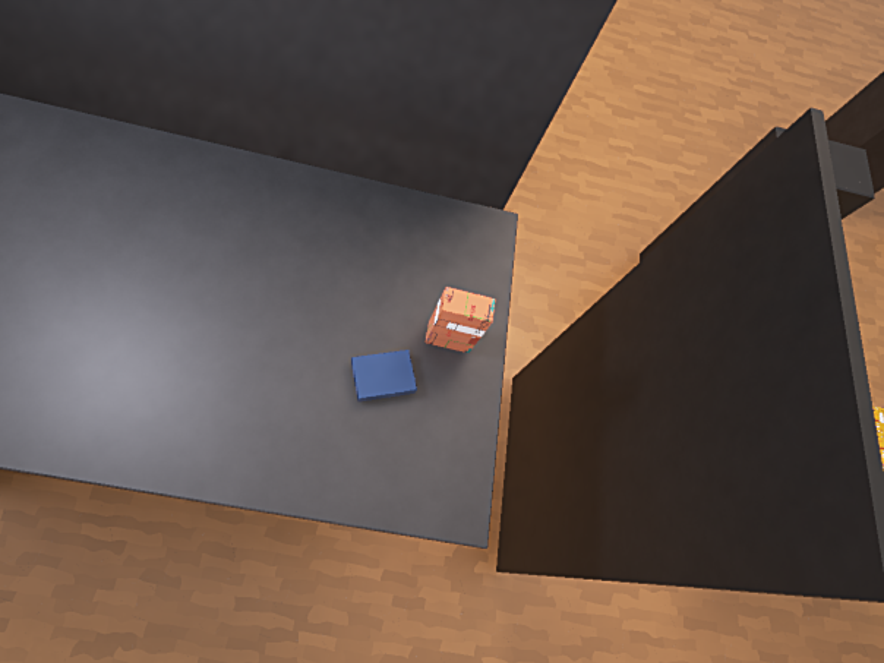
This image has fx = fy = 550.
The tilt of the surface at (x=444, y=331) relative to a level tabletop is 90°.
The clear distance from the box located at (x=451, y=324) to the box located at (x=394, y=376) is 1.5 inches.
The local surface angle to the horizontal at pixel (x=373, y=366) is 0°.
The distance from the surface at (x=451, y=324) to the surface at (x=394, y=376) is 5.1 inches.
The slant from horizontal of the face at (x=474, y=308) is 0°.
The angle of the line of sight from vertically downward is 26°.
